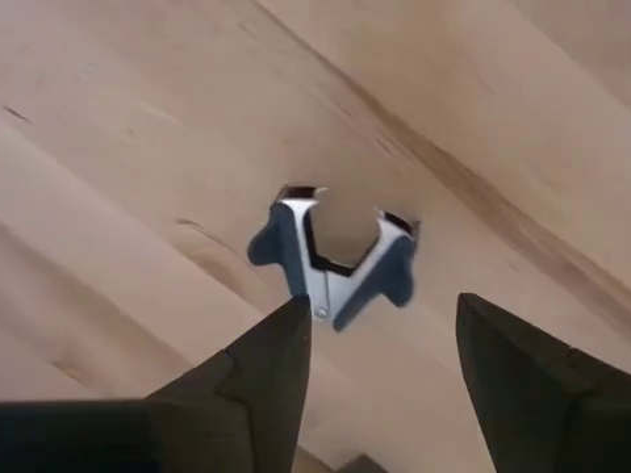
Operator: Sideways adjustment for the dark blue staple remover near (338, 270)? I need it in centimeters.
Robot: 1.4 left
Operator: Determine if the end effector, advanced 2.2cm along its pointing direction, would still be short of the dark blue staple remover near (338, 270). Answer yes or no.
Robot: yes
